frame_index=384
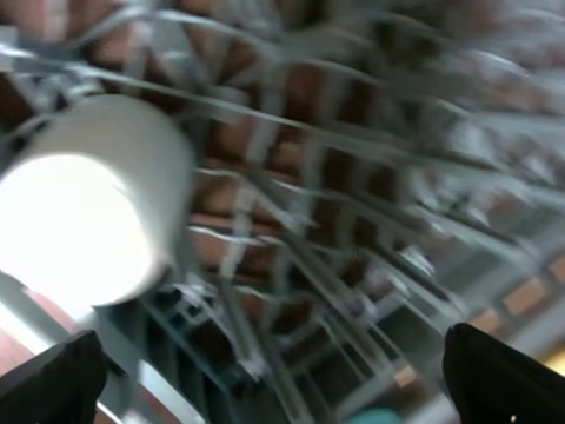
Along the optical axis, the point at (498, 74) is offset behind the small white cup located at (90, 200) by 0.147 m.
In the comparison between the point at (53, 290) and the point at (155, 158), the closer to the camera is the point at (53, 290).
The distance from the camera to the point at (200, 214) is 0.232 m.
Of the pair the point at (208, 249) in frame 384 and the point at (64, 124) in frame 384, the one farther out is the point at (208, 249) in frame 384.
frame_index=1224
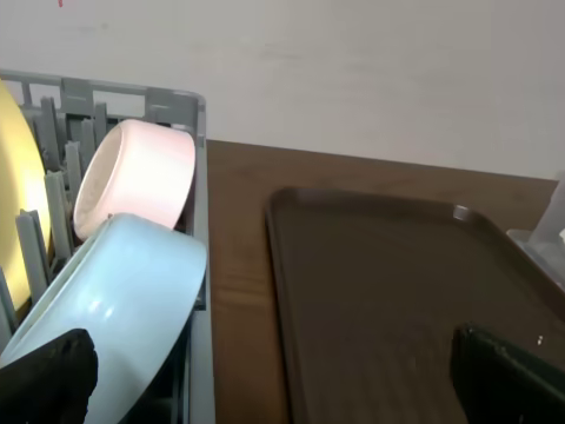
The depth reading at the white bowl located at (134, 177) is 0.255 m.
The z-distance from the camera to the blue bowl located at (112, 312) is 0.150 m.
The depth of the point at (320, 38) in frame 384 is 0.221 m.
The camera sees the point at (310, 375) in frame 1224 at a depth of 0.276 m.
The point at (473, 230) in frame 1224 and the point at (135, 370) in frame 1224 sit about 0.464 m from each other.
